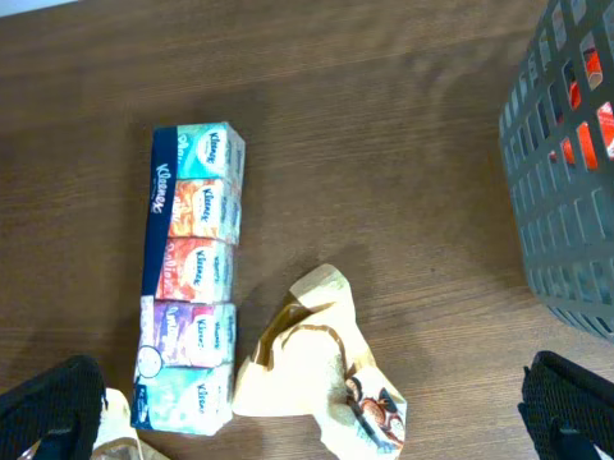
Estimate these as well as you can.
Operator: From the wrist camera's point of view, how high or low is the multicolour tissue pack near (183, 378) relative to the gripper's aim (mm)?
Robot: Target offset 187mm down.
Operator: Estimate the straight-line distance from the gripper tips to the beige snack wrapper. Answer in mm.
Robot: About 275mm straight-line.
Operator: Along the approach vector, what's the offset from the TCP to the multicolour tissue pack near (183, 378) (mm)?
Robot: Still 180mm.
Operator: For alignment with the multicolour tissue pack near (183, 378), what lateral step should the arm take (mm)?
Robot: 116mm to the left, more or less.
